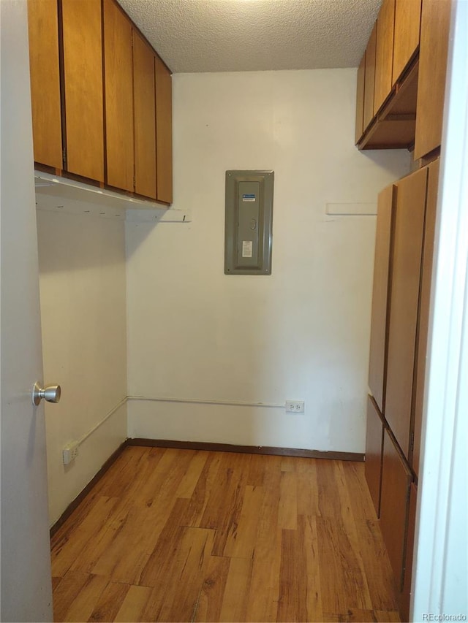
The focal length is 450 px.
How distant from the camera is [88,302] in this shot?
2574 mm

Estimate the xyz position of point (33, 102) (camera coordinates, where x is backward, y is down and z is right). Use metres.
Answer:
(-1.43, -0.66, -0.63)

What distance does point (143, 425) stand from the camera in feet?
10.6

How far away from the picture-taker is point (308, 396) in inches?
120

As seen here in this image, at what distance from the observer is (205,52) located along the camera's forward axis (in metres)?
2.57

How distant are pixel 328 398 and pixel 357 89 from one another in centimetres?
194

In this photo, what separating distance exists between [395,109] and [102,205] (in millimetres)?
1646

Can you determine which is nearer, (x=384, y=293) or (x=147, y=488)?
(x=384, y=293)

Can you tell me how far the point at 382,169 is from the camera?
282cm

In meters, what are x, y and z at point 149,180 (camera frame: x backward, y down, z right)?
(-2.55, -0.74, -0.47)

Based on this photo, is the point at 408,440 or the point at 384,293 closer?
the point at 408,440

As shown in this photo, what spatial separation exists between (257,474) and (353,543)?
2.58ft

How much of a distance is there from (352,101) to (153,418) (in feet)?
8.09

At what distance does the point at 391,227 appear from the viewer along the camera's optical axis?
6.01 ft

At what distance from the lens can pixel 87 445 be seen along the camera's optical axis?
102 inches

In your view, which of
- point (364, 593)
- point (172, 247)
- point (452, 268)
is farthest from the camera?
point (172, 247)

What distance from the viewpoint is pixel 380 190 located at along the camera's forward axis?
2826mm

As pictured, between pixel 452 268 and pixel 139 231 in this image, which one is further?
pixel 139 231

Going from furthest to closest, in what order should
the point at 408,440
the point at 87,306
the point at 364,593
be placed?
1. the point at 87,306
2. the point at 364,593
3. the point at 408,440

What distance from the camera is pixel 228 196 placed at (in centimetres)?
294

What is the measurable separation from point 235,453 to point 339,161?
2.04 m

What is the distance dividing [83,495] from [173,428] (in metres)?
0.82

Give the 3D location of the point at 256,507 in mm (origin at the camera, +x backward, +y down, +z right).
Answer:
(-2465, 1066, 121)
